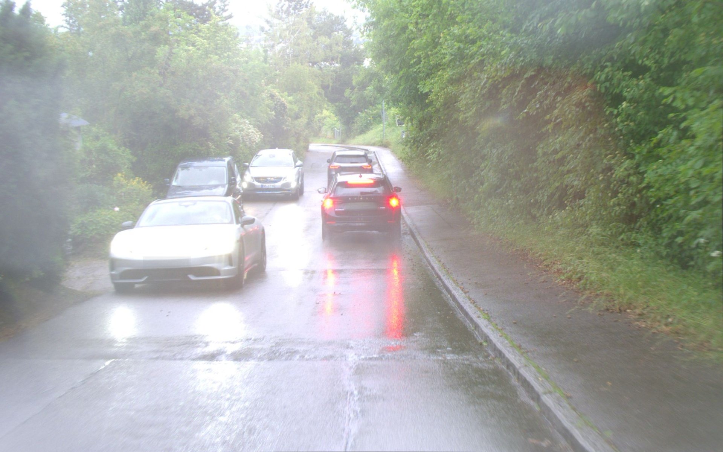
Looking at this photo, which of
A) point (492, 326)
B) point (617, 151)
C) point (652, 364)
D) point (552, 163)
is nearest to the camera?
point (652, 364)

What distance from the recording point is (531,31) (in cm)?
1878

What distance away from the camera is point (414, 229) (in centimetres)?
2828

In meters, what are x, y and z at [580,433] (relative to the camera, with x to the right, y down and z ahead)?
(1.34, 1.28, 7.80)

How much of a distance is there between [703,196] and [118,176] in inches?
763

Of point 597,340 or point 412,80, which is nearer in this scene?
point 597,340

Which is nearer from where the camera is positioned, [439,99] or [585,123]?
[585,123]

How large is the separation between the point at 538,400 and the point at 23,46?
7761mm

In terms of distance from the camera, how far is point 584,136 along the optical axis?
63.0 feet

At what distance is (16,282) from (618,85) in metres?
7.69

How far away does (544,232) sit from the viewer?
22349 mm

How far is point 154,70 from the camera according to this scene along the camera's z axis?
40035mm

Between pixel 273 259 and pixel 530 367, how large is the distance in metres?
12.0

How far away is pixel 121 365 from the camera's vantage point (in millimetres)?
11749

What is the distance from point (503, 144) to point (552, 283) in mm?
8771

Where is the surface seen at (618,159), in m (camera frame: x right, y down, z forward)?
(3.22, -0.76, 16.04)

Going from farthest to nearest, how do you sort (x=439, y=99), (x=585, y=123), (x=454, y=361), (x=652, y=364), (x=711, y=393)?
(x=439, y=99) → (x=585, y=123) → (x=454, y=361) → (x=652, y=364) → (x=711, y=393)

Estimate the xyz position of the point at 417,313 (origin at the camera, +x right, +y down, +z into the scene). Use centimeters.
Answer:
(72, 113, 1600)

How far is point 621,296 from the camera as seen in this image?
49.2ft

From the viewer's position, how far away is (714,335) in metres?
10.9

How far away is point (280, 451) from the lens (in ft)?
26.2

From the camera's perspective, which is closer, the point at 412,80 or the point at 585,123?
the point at 585,123

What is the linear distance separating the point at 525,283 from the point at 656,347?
6803 mm
